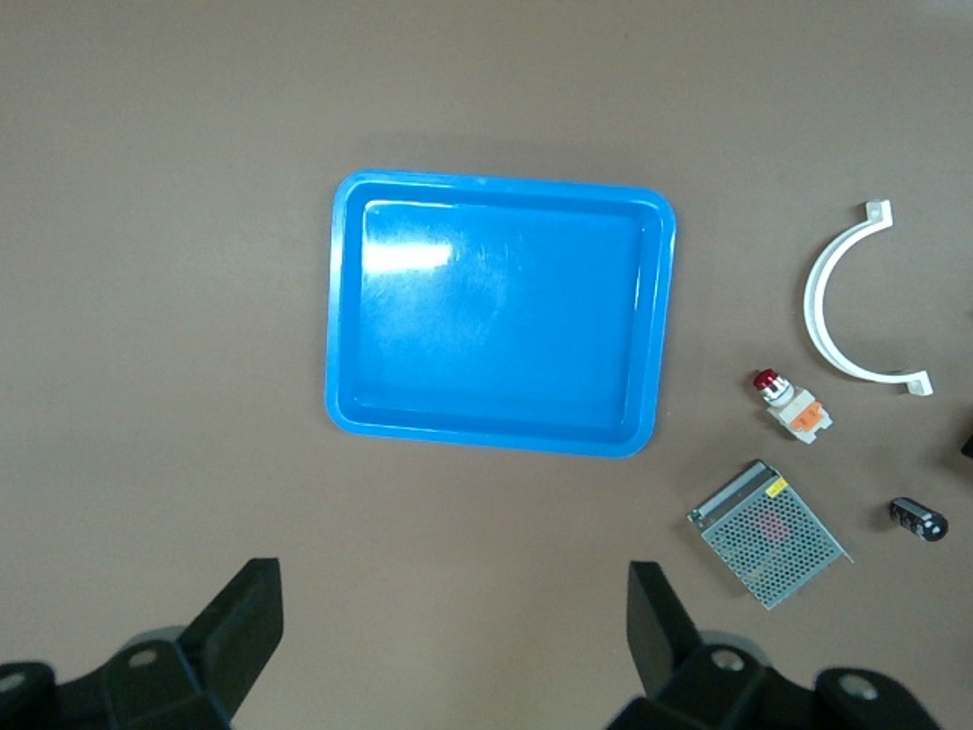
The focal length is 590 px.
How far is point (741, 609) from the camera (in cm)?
64.1
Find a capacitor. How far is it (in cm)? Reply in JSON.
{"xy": [917, 517], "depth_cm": 57.4}
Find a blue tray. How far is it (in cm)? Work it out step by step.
Location: (497, 304)
Opposite edges: (330, 296), (663, 326)
Apparent span = sqrt((663 - 330)^2 + (326 - 296)^2) = 334 px
True span: about 33.0 cm
Depth = focal length * true span / apparent span = 590 * 33.0 / 334 = 58.3 cm
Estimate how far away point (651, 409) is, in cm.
58.6
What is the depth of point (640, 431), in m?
0.59
